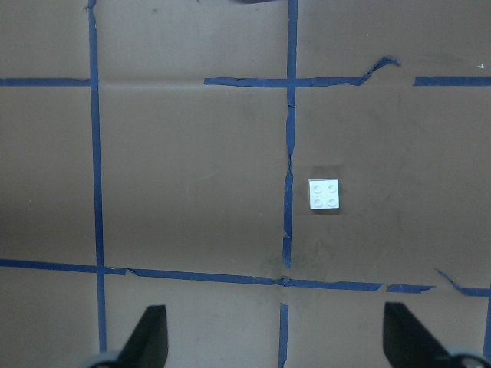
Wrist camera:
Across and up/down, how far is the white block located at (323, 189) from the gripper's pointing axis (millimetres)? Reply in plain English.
The alignment correction needed for the white block located at (323, 189) in gripper coordinates is 73 millimetres to the right and 25 millimetres up.
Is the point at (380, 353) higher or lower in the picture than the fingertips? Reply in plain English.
The point at (380, 353) is lower in the picture.
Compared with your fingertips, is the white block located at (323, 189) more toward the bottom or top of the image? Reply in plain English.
The white block located at (323, 189) is nearer the top of the image than the fingertips.
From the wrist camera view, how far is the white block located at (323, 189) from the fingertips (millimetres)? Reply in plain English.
The white block located at (323, 189) sits 256 millimetres from the gripper's fingertips.
